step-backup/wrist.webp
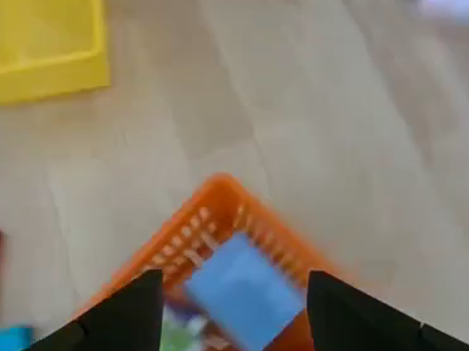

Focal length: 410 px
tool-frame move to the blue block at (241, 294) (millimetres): right 15; down 62; forward 100
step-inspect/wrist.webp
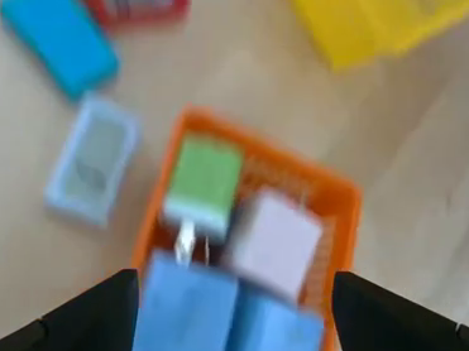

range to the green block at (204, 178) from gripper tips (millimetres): 85
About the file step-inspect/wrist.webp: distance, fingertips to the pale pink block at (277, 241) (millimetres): 101
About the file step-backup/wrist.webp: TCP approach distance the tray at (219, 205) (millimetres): 117
